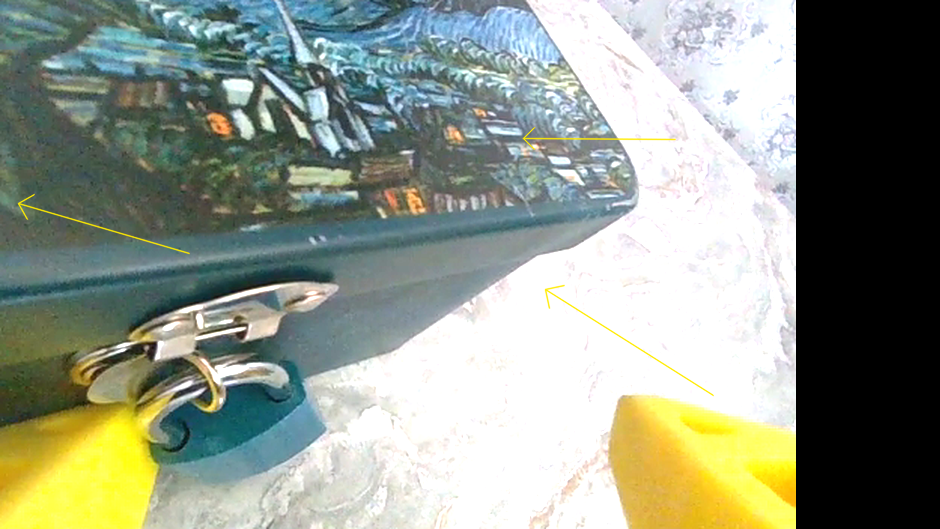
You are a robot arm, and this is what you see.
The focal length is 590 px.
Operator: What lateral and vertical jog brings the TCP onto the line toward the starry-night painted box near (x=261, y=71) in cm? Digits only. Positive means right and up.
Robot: [-1.5, +5.5]
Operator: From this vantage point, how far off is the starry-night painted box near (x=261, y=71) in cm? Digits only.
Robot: 7.3
